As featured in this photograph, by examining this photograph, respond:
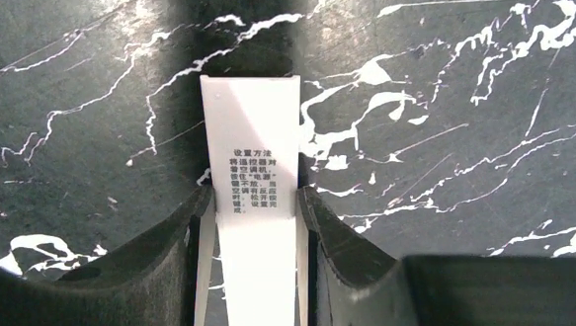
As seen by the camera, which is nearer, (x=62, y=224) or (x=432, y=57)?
(x=432, y=57)

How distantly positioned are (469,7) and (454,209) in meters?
0.078

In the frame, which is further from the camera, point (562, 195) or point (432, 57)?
point (562, 195)

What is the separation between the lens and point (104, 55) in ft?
0.392

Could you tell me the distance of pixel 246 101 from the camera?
0.126m

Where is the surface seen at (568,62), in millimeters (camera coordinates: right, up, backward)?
(89, 32, -136)

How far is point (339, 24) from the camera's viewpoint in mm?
121

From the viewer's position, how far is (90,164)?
5.50 inches

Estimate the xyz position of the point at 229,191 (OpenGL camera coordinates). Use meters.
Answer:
(-0.020, -0.009, -0.145)

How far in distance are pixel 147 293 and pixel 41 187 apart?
0.103m

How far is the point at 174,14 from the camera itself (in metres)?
0.115

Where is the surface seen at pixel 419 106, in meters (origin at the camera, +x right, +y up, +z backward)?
(0.043, 0.019, -0.140)

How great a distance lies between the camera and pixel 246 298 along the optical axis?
17.8 cm

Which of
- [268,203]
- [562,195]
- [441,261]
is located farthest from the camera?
[562,195]

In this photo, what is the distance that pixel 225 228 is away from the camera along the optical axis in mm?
155

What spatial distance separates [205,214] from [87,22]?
0.203 ft

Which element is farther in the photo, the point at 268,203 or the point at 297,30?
the point at 268,203

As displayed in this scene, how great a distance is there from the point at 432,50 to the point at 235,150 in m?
0.068

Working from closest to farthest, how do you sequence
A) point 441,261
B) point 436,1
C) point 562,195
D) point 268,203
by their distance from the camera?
point 441,261, point 436,1, point 268,203, point 562,195

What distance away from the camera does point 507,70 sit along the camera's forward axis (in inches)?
5.33

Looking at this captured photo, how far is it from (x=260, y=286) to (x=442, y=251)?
77mm

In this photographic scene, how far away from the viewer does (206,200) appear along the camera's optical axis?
0.126 meters
